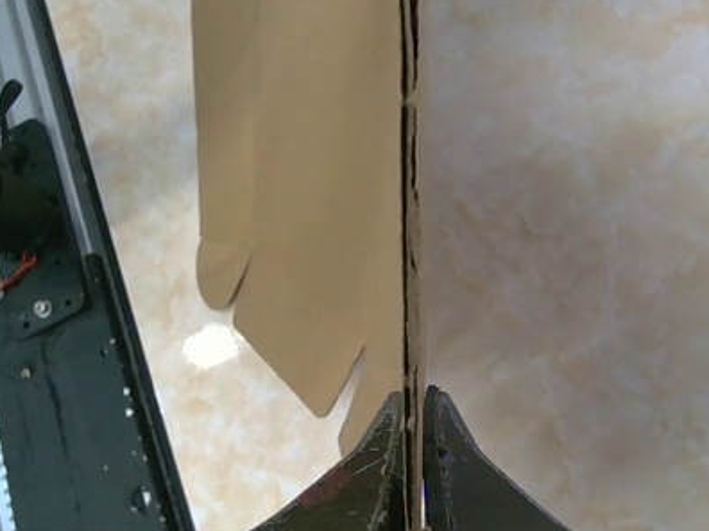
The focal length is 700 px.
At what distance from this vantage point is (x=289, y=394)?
1.679 ft

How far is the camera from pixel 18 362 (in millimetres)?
590

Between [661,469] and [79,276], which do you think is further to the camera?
[79,276]

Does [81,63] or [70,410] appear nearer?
[70,410]

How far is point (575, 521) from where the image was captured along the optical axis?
418mm

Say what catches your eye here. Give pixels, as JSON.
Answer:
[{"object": "thin sheet", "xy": [305, 147]}]

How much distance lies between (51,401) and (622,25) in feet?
1.716

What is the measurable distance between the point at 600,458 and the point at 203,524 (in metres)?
0.281

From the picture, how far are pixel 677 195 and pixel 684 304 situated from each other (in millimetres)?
78

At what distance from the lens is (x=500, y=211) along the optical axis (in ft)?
1.646

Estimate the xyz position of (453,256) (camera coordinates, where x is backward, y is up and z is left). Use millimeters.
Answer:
(-502, 6, -72)

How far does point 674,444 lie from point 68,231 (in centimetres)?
49.7

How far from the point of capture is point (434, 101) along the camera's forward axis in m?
0.550

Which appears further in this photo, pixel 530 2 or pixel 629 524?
pixel 530 2

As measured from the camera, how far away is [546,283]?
473 millimetres

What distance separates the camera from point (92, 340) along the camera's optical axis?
577 mm

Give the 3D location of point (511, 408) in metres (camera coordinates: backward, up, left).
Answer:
(-0.454, -0.095, -0.104)

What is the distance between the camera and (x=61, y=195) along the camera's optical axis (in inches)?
24.76
